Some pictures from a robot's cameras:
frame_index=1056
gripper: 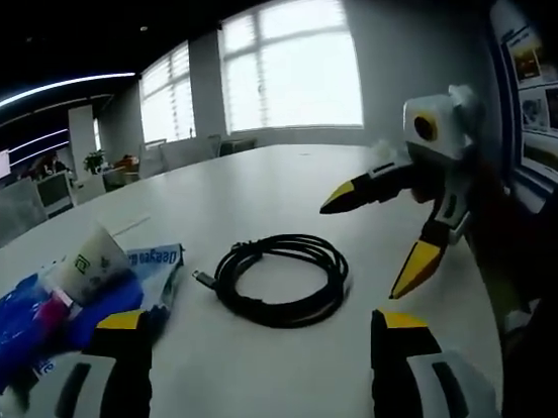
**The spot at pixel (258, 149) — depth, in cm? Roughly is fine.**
Roughly 148 centimetres.

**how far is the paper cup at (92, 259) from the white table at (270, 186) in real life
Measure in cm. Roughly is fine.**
Roughly 44 centimetres.

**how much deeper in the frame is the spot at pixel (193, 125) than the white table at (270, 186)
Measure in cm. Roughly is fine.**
Roughly 246 centimetres.

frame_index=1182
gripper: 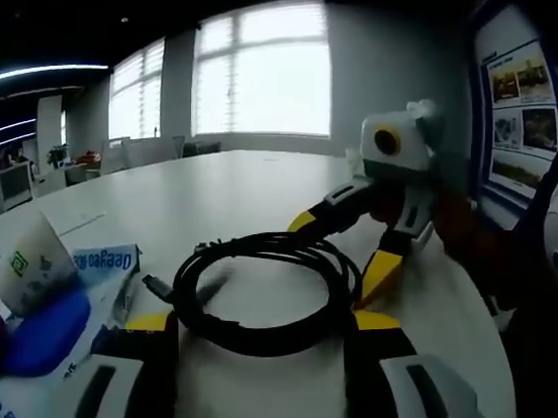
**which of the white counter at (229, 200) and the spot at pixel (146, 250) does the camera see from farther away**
The white counter at (229, 200).

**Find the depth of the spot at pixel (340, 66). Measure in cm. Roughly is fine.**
Roughly 169 centimetres.

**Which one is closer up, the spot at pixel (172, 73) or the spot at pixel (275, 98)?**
The spot at pixel (275, 98).

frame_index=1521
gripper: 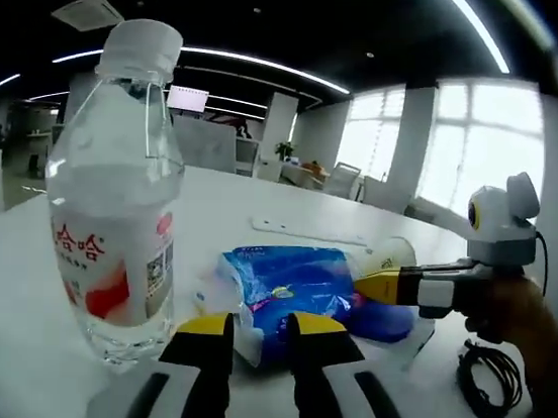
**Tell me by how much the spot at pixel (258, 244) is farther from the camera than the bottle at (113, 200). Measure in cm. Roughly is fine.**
Roughly 27 centimetres.

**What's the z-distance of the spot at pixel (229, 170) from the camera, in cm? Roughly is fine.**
Roughly 137 centimetres.

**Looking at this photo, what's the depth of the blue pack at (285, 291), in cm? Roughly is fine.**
Roughly 15 centimetres.

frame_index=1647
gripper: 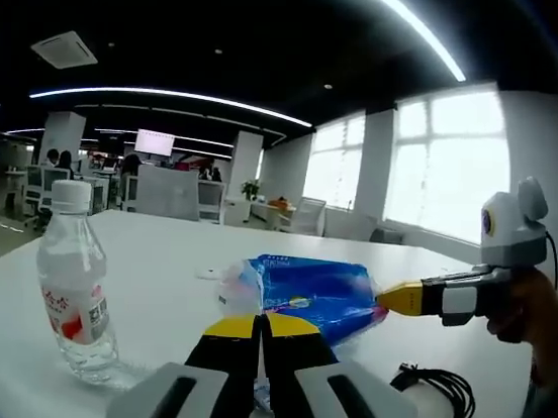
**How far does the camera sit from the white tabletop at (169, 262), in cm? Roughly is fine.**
Roughly 43 centimetres.

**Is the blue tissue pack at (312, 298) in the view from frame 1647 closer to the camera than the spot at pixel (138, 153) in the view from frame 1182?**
Yes.

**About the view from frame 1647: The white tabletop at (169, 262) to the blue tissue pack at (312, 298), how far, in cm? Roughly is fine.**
Roughly 39 centimetres.

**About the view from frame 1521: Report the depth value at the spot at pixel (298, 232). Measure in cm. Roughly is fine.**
Roughly 42 centimetres.

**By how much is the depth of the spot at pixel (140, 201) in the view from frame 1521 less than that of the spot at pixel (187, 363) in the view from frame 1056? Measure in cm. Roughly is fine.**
6 centimetres.

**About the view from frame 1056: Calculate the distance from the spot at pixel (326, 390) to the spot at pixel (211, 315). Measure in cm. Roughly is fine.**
Roughly 11 centimetres.

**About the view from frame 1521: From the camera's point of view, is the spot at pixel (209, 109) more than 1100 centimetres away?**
No.

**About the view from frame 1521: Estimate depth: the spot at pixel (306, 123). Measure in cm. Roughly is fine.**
Roughly 608 centimetres.

